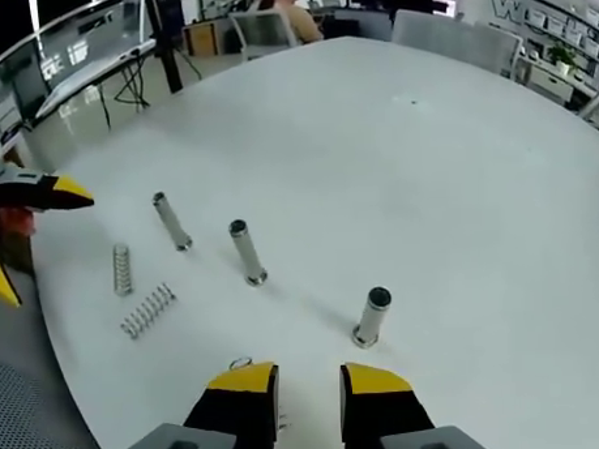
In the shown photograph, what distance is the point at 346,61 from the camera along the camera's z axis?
0.622 metres

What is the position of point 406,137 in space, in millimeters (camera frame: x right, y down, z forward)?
(139, -116, 332)

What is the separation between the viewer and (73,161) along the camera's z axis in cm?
41.2

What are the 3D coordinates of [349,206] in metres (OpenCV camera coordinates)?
(0.045, -0.016, 0.248)

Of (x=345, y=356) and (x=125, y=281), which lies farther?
(x=125, y=281)

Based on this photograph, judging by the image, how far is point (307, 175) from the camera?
0.931 ft

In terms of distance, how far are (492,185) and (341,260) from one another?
0.213 m

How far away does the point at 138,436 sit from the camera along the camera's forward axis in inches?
4.67

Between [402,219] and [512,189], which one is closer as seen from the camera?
[402,219]

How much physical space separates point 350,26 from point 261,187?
5014 millimetres

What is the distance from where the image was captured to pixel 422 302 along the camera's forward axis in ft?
0.583

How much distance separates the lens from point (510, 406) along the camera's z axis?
113 millimetres

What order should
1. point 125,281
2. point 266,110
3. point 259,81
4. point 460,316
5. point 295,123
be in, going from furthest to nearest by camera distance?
point 259,81 → point 266,110 → point 295,123 → point 125,281 → point 460,316

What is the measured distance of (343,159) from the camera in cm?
30.0

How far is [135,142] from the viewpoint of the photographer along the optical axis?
0.398 m

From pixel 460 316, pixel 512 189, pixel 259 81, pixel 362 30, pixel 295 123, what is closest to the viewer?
pixel 460 316

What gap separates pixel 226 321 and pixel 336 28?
16.657ft

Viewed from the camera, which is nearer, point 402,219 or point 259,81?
point 402,219

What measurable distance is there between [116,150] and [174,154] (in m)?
0.155

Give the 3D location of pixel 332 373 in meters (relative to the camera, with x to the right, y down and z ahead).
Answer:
(0.020, 0.091, 0.150)

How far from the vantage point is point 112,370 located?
0.151 metres

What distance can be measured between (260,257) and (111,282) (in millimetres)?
144

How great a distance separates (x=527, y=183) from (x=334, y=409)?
34.7 cm
